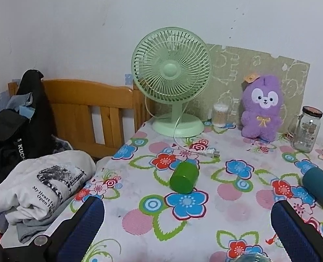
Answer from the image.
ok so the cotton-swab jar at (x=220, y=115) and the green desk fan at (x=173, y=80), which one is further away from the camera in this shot cotton-swab jar
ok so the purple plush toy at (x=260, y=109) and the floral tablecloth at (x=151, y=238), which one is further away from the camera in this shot purple plush toy
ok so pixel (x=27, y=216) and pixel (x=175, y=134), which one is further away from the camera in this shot pixel (x=175, y=134)
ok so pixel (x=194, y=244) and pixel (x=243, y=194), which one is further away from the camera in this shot pixel (x=243, y=194)
